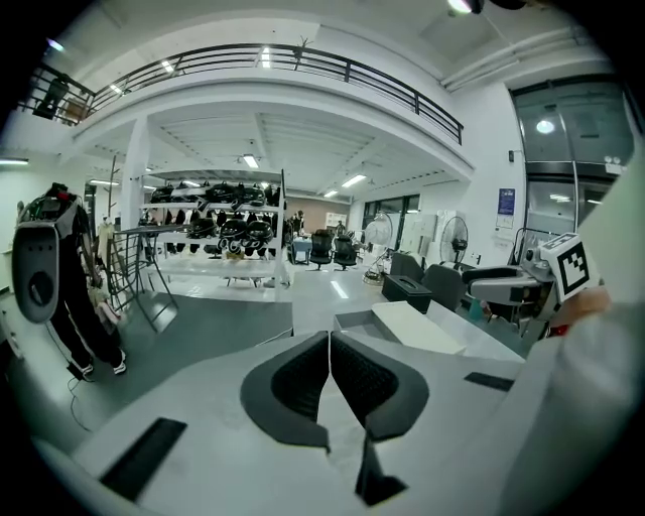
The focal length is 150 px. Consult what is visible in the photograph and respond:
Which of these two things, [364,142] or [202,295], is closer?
[202,295]

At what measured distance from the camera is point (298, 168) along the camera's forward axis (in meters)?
3.742

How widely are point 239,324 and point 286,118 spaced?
2785 mm

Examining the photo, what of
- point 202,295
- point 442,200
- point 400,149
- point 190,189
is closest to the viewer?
point 190,189

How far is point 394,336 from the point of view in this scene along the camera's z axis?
32.2cm

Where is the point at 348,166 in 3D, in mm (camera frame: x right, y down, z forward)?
(536, -2142, 3227)

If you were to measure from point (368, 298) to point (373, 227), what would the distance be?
35.3 cm

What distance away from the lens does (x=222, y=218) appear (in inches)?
75.30

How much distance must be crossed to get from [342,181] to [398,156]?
6.435ft

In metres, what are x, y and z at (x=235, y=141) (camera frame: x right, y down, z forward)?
(-1.743, -2.274, 2.279)

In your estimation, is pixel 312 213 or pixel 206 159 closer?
pixel 206 159

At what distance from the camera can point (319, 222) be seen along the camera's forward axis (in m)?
4.897

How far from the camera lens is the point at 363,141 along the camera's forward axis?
2.248 meters

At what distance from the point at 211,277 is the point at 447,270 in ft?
11.093

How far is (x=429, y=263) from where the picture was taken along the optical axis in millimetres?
2684

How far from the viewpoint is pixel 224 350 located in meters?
0.973

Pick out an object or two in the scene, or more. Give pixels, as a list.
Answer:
- blue sign [506, 200]

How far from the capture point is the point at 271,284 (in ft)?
7.924
